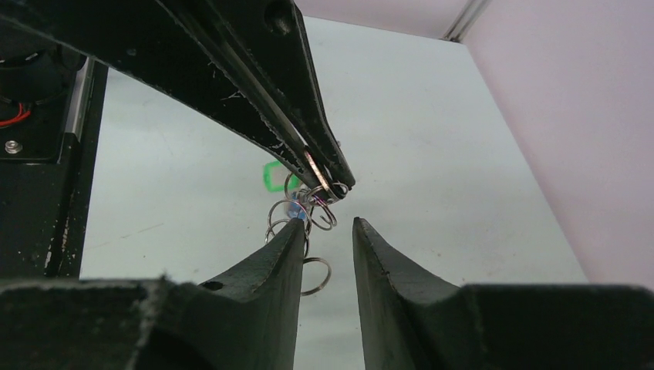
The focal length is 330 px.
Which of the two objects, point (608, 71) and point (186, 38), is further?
point (608, 71)

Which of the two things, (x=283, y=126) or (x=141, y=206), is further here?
(x=141, y=206)

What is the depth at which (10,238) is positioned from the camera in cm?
31.6

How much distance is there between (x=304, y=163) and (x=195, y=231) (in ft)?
0.985

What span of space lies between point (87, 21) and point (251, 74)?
0.121ft

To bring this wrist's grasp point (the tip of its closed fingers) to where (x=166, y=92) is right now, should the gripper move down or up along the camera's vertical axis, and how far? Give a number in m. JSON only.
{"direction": "up", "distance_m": 0.042}

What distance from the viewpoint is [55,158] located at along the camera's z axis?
36.3 cm

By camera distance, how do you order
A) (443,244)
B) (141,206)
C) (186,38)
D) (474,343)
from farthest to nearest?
(443,244)
(141,206)
(186,38)
(474,343)

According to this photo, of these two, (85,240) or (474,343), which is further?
(85,240)

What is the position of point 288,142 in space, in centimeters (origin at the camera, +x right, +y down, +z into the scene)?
(-1.4, -1.5, 11.3)

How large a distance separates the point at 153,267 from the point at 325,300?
19.1 cm

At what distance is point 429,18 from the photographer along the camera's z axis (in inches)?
30.67

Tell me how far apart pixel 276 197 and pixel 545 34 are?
1.927 feet

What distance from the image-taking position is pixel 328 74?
57.7 centimetres

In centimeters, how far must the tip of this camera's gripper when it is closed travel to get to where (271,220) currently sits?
27.4

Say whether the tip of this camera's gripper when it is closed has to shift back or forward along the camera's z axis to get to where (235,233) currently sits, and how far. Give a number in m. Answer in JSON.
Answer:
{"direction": "forward", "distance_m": 0.243}

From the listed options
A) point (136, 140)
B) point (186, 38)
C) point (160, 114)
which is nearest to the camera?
point (186, 38)

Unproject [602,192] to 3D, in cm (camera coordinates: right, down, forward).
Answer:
(44.0, 1.0, 52.9)

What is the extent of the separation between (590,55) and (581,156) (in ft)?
0.542

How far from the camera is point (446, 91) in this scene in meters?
0.667

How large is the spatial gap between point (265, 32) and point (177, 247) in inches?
13.22

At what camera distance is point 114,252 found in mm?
342

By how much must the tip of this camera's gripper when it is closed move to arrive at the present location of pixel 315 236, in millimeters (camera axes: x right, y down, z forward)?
(-17, 47, 276)

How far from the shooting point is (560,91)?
1.931 feet

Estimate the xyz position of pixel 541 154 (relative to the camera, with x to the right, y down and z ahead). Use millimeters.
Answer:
(401, -60, 622)

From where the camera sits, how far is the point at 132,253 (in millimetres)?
347

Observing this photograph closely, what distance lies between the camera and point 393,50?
0.675 meters
